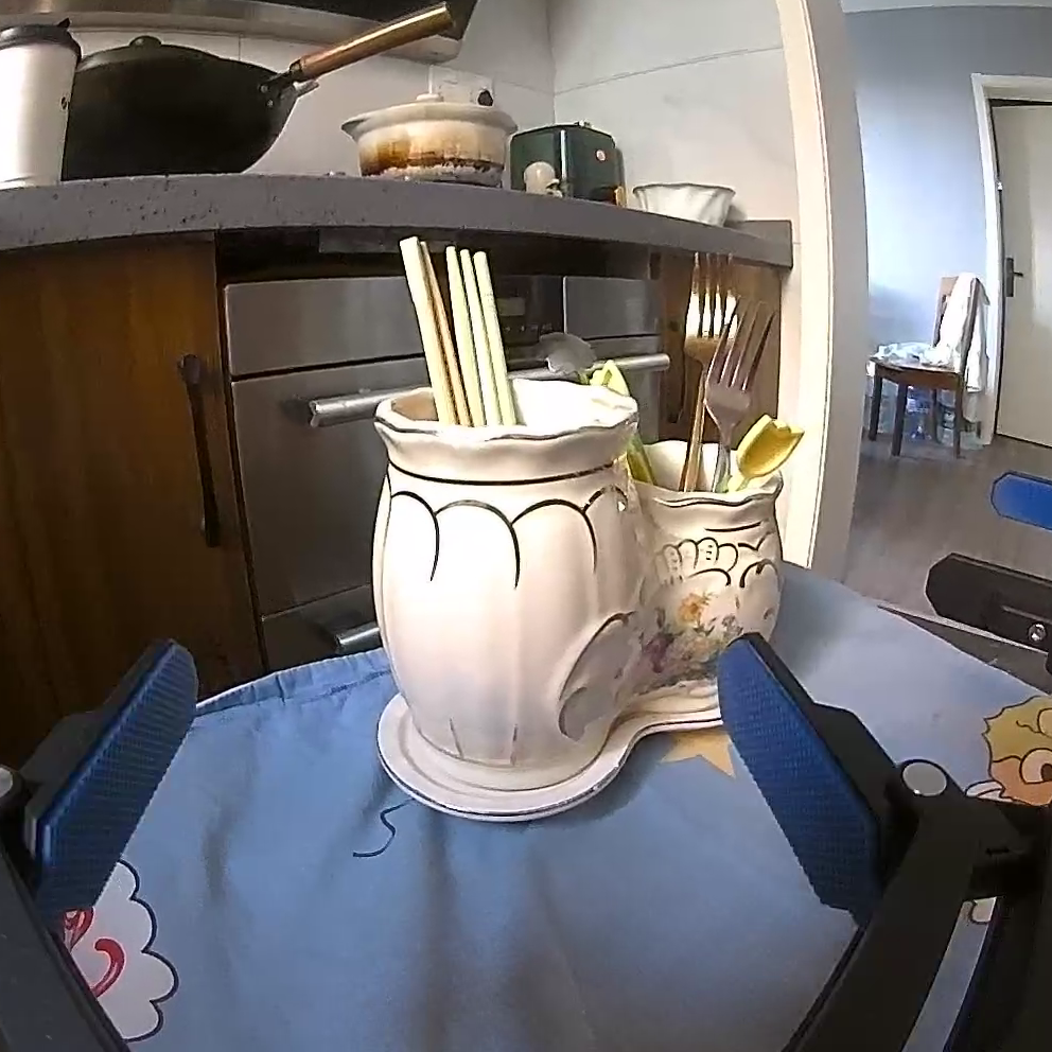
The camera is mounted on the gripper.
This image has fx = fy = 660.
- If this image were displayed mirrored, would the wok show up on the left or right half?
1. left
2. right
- 2
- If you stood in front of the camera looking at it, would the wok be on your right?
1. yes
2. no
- 1
